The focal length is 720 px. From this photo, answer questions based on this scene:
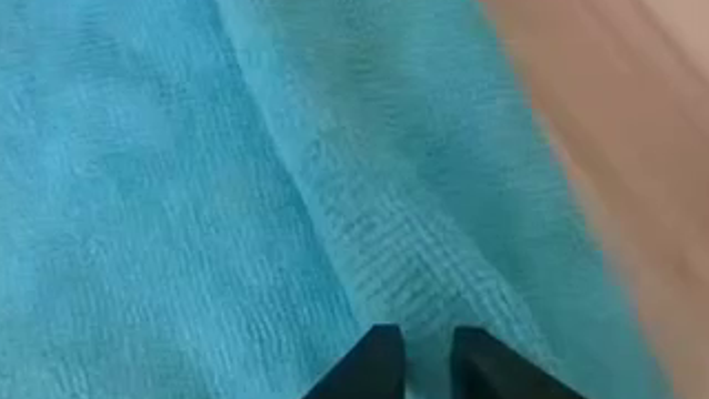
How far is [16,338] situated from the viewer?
132 millimetres

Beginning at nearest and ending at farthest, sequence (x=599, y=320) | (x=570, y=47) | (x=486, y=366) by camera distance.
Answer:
(x=486, y=366) < (x=599, y=320) < (x=570, y=47)

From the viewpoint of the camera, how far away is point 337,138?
0.426 feet

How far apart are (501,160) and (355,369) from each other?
0.063m

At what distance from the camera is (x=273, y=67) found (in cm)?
13.7

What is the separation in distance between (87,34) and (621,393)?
12.6 cm

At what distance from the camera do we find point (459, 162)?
0.136m

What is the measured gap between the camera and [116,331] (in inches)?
5.16

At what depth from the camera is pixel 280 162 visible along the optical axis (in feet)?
0.457

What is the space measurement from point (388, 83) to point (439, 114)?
0.012m

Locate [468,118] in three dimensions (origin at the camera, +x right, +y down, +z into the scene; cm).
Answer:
(2.2, -1.6, 14.0)

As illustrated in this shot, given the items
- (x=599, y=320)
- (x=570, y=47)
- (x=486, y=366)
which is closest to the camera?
(x=486, y=366)

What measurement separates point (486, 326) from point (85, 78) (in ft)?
0.312

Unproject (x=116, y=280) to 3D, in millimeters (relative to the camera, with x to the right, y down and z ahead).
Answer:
(-45, 15, 134)

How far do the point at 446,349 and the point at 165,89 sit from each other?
0.078 m

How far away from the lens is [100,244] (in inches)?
5.40

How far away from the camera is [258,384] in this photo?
0.125 metres

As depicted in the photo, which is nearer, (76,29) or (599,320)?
(599,320)

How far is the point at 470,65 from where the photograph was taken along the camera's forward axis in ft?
0.472

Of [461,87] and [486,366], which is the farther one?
[461,87]

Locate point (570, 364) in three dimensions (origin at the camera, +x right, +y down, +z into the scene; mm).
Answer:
(38, 29, 124)

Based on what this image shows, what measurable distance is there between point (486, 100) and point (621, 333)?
5.1 centimetres
